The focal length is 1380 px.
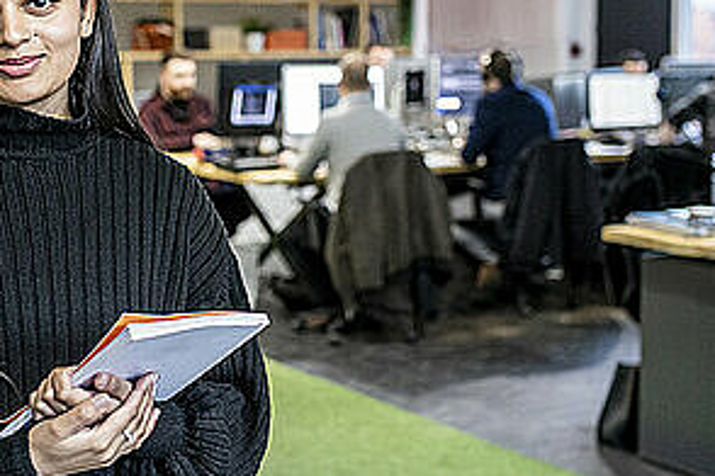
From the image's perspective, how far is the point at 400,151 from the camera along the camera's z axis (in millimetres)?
6301

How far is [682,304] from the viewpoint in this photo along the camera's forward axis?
15.0 feet

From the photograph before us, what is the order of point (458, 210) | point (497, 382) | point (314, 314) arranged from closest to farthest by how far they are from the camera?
1. point (497, 382)
2. point (314, 314)
3. point (458, 210)

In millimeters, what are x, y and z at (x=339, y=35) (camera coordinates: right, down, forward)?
(-135, -1505, 10155)

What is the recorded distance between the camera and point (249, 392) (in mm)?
1564

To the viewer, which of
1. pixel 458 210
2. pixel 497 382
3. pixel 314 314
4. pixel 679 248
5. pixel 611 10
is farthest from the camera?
pixel 611 10

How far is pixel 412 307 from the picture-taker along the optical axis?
21.6ft

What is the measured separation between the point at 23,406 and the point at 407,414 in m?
4.00

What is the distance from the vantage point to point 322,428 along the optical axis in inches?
204

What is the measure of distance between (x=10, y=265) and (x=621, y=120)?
7.85m

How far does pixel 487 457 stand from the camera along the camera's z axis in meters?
4.81

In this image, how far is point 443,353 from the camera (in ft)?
20.8

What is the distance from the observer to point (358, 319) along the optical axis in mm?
6896

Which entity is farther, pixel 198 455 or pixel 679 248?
pixel 679 248

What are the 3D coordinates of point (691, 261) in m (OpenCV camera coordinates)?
(1.08, 0.07, 4.54)

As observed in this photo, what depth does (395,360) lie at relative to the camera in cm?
621

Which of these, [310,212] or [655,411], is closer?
[655,411]

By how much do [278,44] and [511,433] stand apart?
5.32 meters

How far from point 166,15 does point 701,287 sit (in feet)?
19.0

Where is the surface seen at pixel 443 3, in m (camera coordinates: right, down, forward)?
(0.70, -1.89, 11.07)

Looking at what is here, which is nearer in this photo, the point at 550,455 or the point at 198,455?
the point at 198,455

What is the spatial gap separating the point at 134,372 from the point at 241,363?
27 centimetres

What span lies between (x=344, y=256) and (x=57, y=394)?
511 centimetres
